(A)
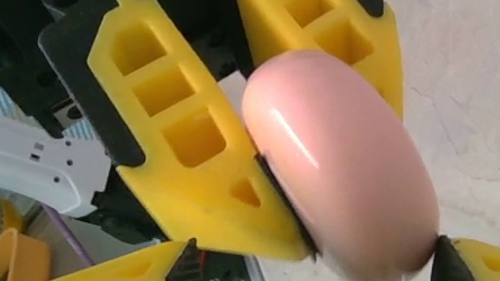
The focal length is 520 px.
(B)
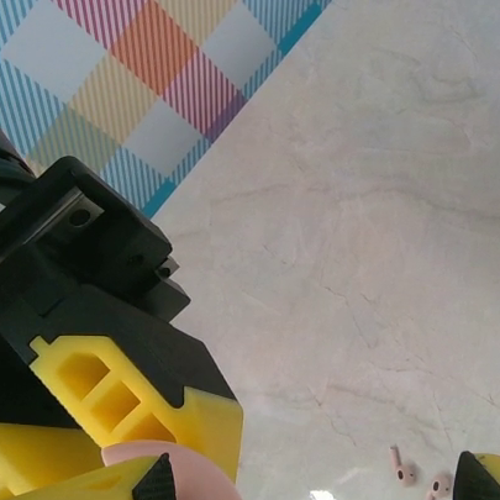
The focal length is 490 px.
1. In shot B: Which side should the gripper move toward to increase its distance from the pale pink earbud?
Left
